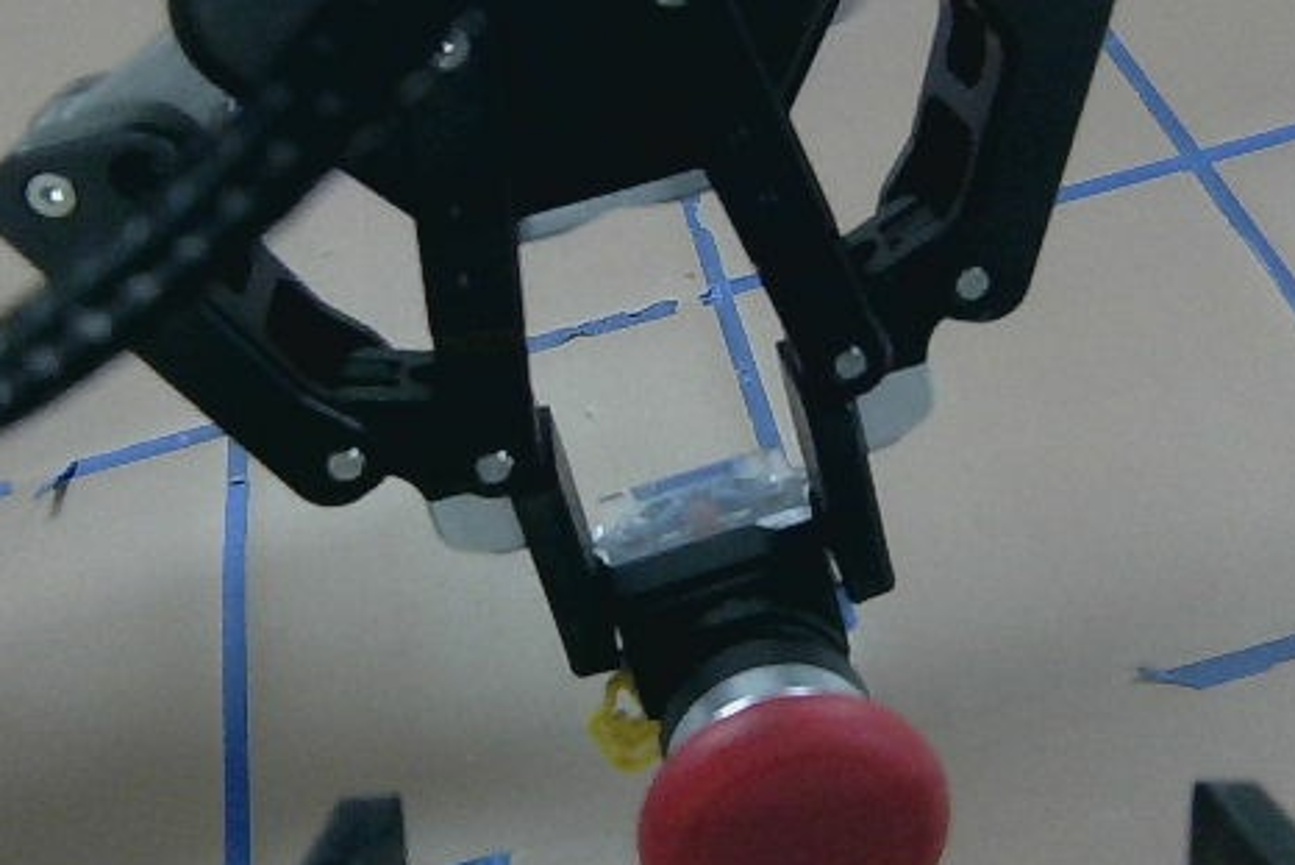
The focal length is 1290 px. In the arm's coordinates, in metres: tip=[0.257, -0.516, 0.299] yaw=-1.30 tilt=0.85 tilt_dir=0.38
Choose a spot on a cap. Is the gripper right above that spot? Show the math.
Cap: pixel (790, 816)
Going straight down, the gripper lands at: (789, 821)
Gap right in the image: about 0.001 m
Gap up in the image: about 0.000 m
Image right, in the arm's axes = (cos(yaw), sin(yaw)) = (cos(-1.30), sin(-1.30)) = (0.267, -0.964)
Image up, in the arm's axes = (-sin(yaw), cos(yaw)) = (0.964, 0.267)
Move = gap right * image right + gap up * image up = 0.001 * (0.267, -0.964) + 0.000 * (0.964, 0.267) = (0.000, -0.001) m
Goal = tip + move = (0.257, -0.516) + (0.000, -0.001) = (0.257, -0.517) m
Distance to move = sqrt(0.000^2 + (-0.001)^2) = 0.001 m
Lined up (within 0.02 m)? 0.001 < 0.02, so yes
